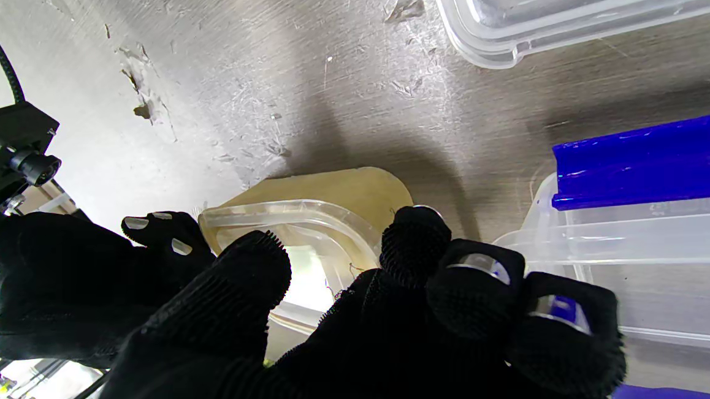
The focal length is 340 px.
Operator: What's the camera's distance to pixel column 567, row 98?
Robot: about 5.1 inches
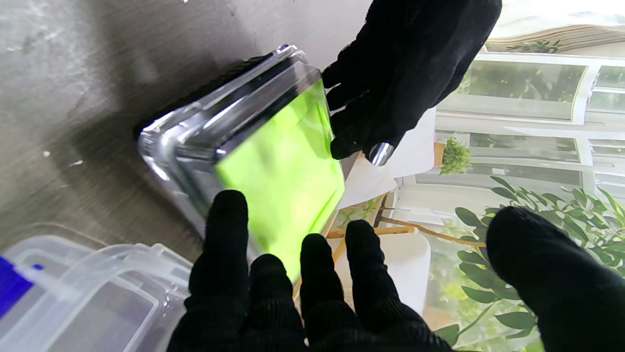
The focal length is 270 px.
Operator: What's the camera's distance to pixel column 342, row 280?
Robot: about 17.4 inches
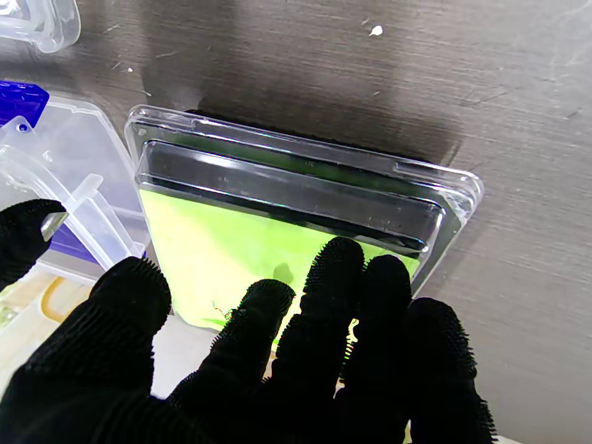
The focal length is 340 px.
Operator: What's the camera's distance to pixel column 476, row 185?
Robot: about 6.4 inches
